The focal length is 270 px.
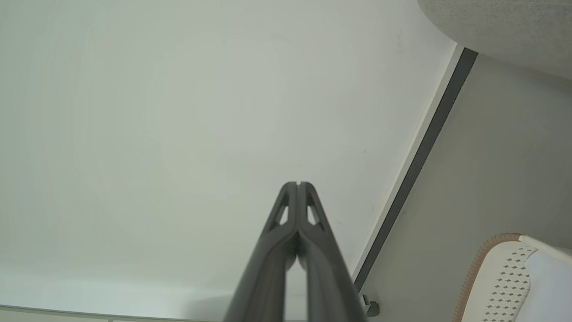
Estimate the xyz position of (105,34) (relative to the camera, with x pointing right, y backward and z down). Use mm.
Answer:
(-387, -590, -271)

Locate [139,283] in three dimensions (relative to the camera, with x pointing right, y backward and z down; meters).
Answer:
(-0.559, -1.011, 0.465)

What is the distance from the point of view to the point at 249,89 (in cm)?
65.8

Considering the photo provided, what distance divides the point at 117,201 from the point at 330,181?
64.1 centimetres

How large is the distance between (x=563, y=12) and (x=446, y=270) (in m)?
0.637

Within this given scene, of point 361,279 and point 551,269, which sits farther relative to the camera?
point 361,279

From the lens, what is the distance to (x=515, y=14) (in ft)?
0.681

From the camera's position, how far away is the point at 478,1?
0.241 m

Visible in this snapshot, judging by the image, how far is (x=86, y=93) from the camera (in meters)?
0.652

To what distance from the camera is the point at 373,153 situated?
756mm

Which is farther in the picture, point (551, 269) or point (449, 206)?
point (449, 206)

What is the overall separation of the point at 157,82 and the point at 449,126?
2.458 ft

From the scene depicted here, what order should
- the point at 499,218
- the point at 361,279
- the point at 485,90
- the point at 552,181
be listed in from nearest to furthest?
1. the point at 552,181
2. the point at 499,218
3. the point at 485,90
4. the point at 361,279

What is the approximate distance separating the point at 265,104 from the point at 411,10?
1.281ft

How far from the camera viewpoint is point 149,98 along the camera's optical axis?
66.3 centimetres

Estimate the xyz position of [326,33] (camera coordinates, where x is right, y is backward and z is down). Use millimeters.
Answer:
(91, -598, -284)

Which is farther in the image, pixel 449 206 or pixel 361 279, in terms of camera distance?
pixel 361 279

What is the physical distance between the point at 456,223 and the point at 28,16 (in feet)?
3.501

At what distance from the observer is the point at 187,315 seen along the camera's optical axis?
113.0cm

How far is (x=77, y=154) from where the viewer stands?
0.730 meters

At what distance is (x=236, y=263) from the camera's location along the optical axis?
3.190 ft

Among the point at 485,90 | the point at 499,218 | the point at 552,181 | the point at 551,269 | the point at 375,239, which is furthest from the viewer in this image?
the point at 375,239

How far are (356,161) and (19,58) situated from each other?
2.785ft
